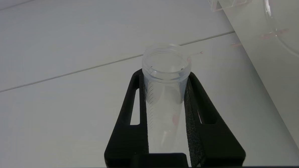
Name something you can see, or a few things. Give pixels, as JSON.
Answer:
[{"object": "tube", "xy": [165, 97]}]

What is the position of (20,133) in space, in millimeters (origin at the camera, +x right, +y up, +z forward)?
(-334, -129, 421)

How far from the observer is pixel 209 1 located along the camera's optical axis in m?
0.305

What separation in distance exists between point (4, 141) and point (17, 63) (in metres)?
0.233

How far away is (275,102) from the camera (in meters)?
0.321

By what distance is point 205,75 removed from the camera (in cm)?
37.2

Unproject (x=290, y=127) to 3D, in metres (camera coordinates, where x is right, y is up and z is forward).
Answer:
(0.262, -0.081, 0.297)

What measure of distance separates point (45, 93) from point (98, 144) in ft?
0.723

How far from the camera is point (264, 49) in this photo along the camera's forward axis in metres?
0.304

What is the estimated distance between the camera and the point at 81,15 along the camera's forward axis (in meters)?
0.521

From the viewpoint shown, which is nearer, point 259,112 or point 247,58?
point 259,112

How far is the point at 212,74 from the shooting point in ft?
1.215

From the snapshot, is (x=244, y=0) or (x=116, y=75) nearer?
(x=244, y=0)

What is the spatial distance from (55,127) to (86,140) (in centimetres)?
9.7

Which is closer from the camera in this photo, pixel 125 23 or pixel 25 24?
pixel 125 23

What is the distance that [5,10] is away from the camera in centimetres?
61.9

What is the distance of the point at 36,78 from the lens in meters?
0.471

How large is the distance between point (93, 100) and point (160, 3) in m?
0.336
